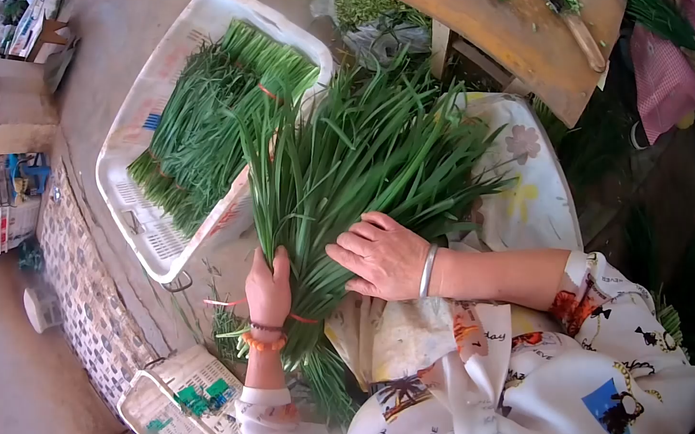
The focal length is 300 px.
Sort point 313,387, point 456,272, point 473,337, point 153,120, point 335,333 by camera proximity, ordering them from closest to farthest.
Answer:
point 473,337, point 456,272, point 335,333, point 153,120, point 313,387

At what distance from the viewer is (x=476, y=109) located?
41.9 centimetres

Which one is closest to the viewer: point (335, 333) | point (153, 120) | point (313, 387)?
point (335, 333)

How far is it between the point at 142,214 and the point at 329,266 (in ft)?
2.293

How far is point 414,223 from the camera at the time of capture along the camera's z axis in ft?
1.093

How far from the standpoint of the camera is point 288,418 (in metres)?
0.309

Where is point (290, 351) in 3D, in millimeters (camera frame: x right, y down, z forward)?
(-76, 187, 375)

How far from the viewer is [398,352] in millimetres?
306

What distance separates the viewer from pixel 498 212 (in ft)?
1.213

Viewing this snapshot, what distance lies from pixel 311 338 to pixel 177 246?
0.567 metres

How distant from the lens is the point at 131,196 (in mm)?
737

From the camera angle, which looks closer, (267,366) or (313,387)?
(267,366)

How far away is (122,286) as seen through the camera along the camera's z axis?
3.858 feet

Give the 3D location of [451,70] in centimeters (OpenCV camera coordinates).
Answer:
(30.7, -41.6, 73.0)

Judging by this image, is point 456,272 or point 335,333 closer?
point 456,272

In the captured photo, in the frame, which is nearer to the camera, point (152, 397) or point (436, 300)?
point (436, 300)

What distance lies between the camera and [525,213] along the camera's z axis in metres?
0.351

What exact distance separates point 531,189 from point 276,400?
0.440 m

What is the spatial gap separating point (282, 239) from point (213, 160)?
0.399 m

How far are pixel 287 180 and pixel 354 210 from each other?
0.315 feet

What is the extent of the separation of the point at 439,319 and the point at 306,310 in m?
0.169

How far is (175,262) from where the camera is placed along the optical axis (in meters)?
0.601

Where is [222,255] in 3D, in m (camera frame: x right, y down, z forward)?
(-0.463, 0.141, 1.019)
